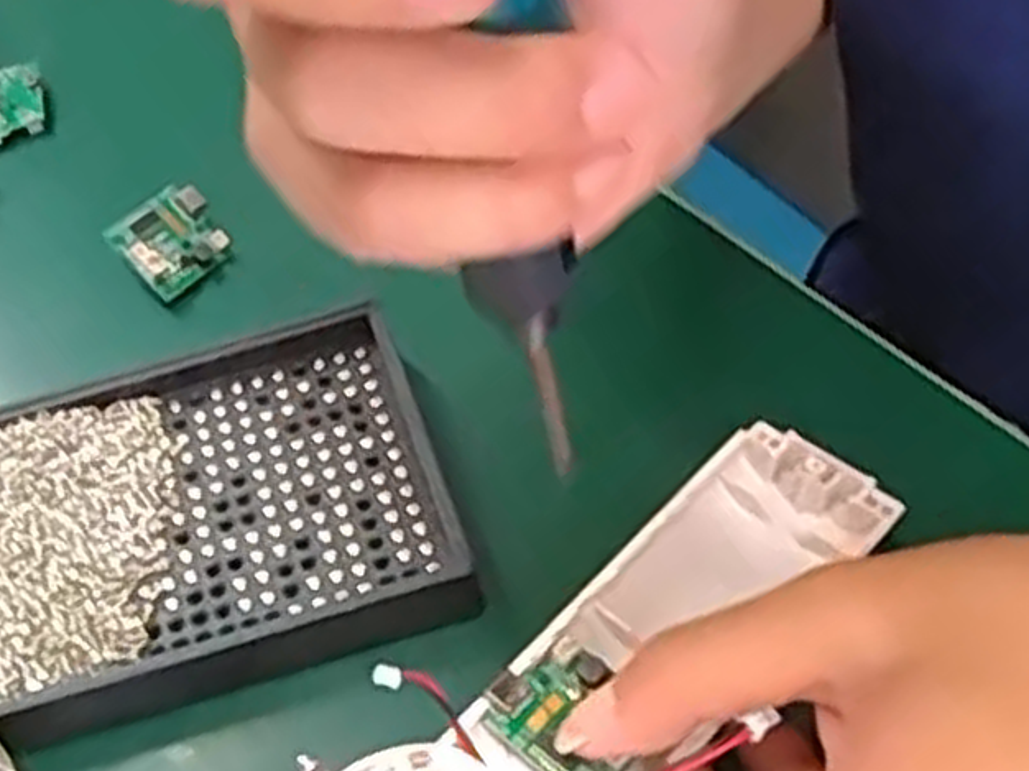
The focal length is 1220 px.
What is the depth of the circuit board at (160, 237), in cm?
37.6
